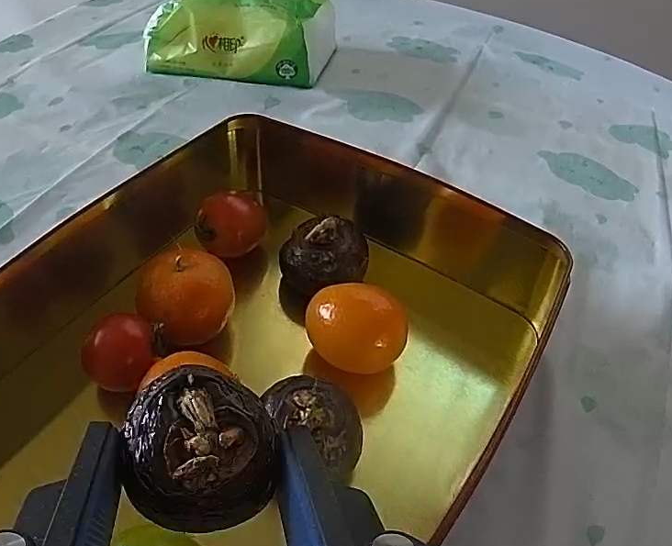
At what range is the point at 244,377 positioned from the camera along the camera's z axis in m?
0.221

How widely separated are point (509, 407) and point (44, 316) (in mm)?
184

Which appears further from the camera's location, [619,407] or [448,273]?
[448,273]

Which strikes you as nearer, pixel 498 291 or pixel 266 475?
pixel 266 475

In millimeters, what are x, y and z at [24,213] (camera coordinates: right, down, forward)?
(-176, -36, 286)

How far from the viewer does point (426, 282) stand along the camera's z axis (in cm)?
26.5

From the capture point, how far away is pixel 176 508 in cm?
10.2

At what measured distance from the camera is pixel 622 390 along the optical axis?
22.9 cm

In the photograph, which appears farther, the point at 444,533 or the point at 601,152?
the point at 601,152

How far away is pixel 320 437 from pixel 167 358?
62 millimetres

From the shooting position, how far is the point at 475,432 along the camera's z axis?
211mm

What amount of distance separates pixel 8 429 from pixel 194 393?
0.131 metres

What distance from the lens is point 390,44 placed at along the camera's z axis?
18.98 inches

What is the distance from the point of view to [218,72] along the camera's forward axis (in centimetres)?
40.2

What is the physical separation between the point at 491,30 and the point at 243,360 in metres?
0.462

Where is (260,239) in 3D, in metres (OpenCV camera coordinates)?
(-0.035, -0.015, 0.262)

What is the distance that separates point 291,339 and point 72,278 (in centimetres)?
9.8

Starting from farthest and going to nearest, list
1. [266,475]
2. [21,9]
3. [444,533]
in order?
[21,9] → [444,533] → [266,475]

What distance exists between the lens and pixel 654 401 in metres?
0.226

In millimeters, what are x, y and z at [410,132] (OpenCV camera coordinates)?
(52, -92, 367)

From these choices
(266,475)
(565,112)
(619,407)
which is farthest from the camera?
(565,112)

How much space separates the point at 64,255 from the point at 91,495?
151mm

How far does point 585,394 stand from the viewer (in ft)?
0.745
